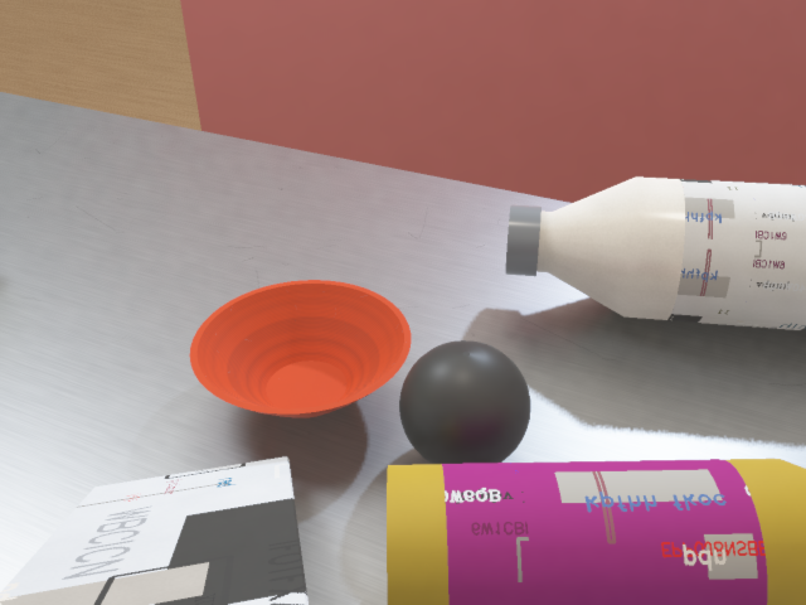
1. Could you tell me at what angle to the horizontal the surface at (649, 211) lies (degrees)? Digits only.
30
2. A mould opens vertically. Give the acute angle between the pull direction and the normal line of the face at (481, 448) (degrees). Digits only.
87
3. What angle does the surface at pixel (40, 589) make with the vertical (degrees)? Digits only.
57
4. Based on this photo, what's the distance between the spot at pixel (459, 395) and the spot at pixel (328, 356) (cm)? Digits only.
8.8
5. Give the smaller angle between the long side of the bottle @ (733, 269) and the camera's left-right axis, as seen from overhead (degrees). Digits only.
9
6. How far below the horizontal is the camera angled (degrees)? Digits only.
35
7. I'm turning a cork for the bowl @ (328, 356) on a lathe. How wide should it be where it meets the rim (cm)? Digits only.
7.7
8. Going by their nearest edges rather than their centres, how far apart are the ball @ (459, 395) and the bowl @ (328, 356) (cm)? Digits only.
0.5
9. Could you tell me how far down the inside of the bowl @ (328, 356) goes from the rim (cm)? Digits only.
2.2
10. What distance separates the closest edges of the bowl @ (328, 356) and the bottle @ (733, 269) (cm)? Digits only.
5.4
